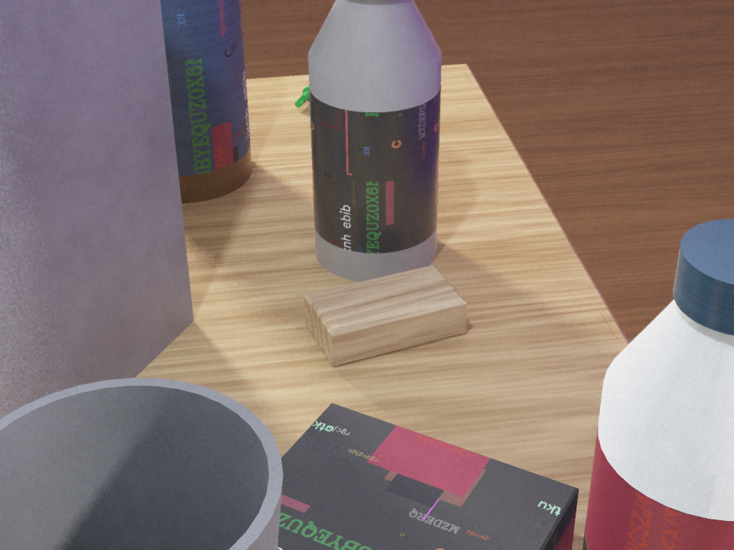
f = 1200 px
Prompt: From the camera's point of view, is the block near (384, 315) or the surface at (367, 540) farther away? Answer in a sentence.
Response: Comparing how far the surface at (367, 540) and the block near (384, 315) are from the camera, the farther is the block near (384, 315).

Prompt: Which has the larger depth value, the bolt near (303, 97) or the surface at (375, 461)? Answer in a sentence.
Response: Between the surface at (375, 461) and the bolt near (303, 97), the one that lies farther from the camera is the bolt near (303, 97).

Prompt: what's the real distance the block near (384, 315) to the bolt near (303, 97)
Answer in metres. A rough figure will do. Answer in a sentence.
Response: Measured point to point, the block near (384, 315) and the bolt near (303, 97) are 0.23 m apart.

